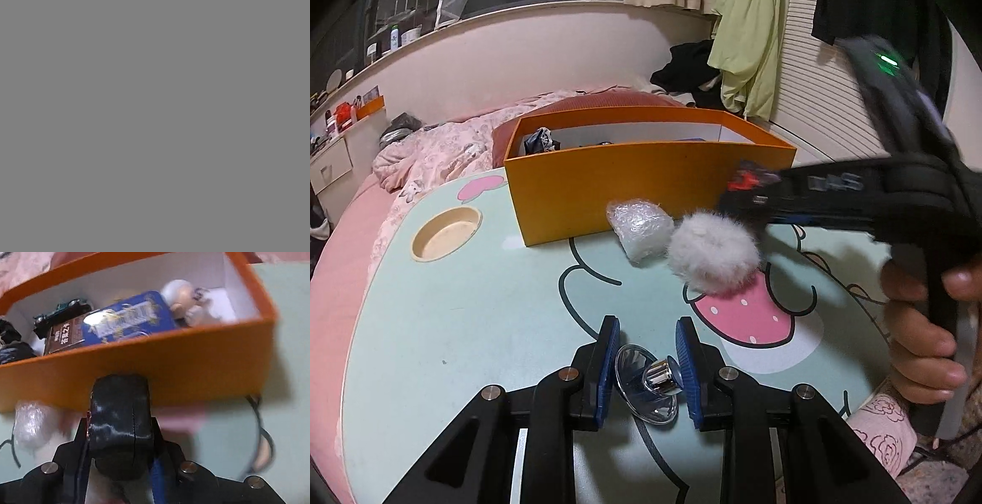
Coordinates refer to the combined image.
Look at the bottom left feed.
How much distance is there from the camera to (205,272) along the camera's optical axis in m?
0.190

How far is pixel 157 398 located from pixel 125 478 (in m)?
0.052

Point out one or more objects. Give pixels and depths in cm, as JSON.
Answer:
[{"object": "brown packet", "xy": [65, 336], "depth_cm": 19.1}, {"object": "toy car", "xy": [63, 309], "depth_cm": 20.5}, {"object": "orange container", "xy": [176, 360], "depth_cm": 10.6}, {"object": "glossy black box", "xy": [119, 424], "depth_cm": 8.5}, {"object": "blue tin", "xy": [129, 324], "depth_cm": 15.0}]

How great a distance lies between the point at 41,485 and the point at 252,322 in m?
0.101

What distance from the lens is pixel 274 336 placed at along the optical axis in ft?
0.309

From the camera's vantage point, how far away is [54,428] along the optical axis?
0.135 m

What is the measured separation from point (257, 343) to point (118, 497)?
0.115m

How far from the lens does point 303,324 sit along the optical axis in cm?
16.0

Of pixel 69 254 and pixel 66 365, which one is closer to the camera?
pixel 66 365

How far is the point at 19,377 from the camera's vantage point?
12.2cm

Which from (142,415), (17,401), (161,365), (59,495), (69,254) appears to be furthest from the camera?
(69,254)

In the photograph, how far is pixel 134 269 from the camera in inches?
7.54

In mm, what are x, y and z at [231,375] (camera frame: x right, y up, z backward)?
(41, 1, -117)

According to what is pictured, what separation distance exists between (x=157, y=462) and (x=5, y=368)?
0.105 meters

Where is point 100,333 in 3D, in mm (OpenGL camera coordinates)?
(-38, 31, -151)

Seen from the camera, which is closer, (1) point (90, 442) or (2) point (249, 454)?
(1) point (90, 442)

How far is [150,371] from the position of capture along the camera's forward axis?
0.374 ft

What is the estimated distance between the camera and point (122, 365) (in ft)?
0.357
